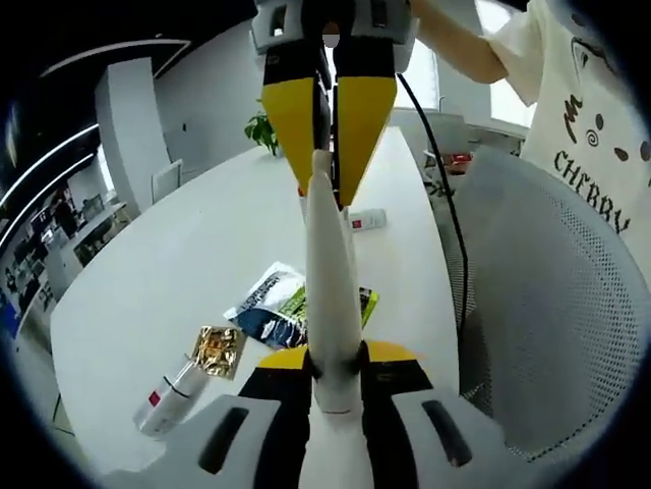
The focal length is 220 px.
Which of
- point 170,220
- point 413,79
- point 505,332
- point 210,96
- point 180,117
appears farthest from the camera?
point 180,117

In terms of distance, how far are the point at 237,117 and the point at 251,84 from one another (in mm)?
494

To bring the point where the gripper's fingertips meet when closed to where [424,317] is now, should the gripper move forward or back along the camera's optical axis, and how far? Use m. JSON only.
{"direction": "forward", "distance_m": 0.086}

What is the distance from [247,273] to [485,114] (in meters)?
2.755

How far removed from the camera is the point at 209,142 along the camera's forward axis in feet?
8.183

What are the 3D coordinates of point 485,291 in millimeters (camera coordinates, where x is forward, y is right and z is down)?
(220, 201, 63)

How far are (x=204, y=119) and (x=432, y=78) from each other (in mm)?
2978

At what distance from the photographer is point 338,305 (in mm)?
75

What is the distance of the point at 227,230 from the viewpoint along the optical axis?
42.9cm

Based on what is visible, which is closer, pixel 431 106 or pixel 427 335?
pixel 427 335

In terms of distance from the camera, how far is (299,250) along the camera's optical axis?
1.117ft

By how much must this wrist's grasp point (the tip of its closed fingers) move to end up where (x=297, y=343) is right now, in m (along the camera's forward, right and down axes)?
(0.079, -0.032, 0.053)

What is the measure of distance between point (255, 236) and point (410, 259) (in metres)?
0.277

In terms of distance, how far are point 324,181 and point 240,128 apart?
2971 millimetres

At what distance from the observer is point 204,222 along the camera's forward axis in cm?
48.7

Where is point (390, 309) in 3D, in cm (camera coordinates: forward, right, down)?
(22.8, 6.7, 7.4)

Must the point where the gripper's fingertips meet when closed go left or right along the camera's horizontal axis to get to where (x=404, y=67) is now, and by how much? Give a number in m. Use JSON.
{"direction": "right", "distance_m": 0.032}

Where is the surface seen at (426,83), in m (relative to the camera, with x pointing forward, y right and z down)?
(1.691, 1.052, -1.750)

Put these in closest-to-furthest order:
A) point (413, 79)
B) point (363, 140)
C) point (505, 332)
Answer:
1. point (363, 140)
2. point (505, 332)
3. point (413, 79)

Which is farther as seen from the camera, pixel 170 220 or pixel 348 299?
pixel 170 220

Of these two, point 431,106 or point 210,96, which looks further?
point 210,96

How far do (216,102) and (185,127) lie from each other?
28.11 inches

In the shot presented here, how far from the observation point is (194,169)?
2.777 meters

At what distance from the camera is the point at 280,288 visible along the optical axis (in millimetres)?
270

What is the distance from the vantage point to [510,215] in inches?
7.92

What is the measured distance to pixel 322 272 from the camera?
0.237 feet

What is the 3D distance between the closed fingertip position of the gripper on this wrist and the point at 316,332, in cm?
4.5
